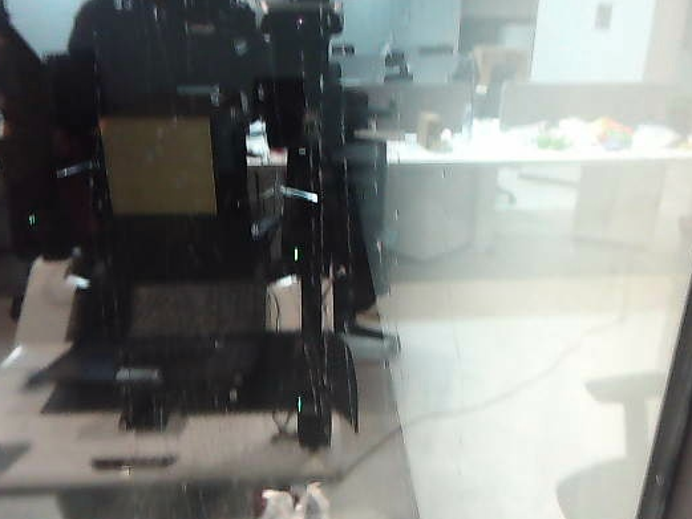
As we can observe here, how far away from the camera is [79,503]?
974 millimetres

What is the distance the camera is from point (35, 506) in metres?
0.971

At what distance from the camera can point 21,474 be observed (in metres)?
1.021

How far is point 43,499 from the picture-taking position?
38.70 inches
